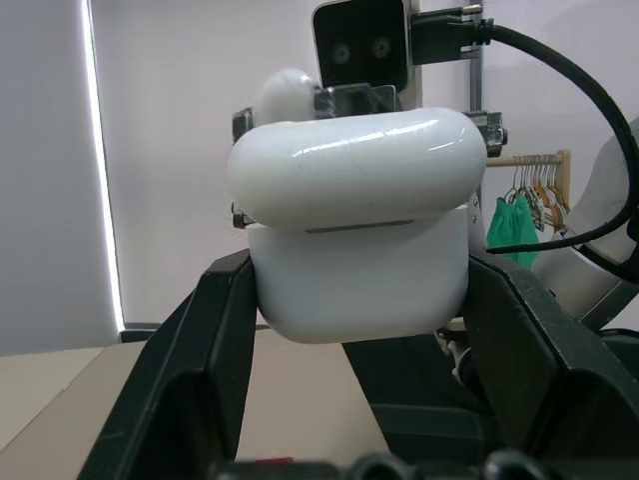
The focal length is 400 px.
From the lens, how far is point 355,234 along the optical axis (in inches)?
3.41

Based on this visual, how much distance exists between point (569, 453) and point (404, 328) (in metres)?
0.037

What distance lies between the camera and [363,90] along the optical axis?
111 mm

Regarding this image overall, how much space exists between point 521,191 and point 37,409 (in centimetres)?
101.5

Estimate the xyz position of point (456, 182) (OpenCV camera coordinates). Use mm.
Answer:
(25, -11, 73)

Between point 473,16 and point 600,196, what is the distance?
183 millimetres

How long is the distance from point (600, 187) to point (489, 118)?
21.4 cm

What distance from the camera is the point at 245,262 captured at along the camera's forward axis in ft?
0.302

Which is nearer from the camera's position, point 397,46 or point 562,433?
point 562,433

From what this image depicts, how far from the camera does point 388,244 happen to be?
8.7 centimetres

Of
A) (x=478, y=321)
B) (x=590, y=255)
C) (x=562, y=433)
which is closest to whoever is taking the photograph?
(x=562, y=433)

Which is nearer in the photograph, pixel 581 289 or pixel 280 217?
pixel 280 217

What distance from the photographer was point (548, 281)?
0.300 m

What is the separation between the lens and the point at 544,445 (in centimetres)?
6.5

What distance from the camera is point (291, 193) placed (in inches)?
2.87

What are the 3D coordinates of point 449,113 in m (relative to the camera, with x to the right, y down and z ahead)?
(0.025, -0.024, 0.075)

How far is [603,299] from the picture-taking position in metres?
0.278

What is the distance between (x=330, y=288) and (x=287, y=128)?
0.036 meters

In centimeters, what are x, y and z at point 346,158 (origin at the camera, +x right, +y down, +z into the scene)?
(0.5, -1.5, 7.1)

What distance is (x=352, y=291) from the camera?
3.53 inches

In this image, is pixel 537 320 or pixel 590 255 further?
pixel 590 255

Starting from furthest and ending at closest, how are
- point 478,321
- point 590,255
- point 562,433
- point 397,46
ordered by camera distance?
point 590,255, point 397,46, point 478,321, point 562,433

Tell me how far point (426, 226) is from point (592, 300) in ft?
0.868
